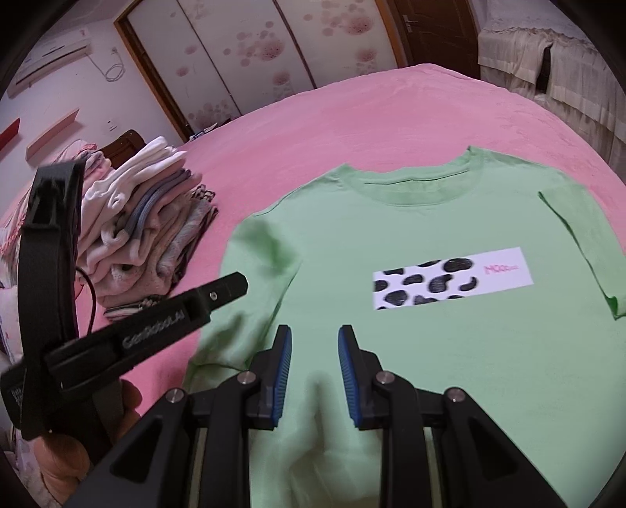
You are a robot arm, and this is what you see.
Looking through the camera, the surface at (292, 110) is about 75 centimetres away.
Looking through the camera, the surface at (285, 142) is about 49 centimetres away.
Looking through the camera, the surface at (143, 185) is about 26 centimetres away.
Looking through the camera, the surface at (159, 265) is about 28 centimetres away.
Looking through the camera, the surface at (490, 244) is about 16 centimetres away.
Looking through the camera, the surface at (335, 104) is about 60 centimetres away.
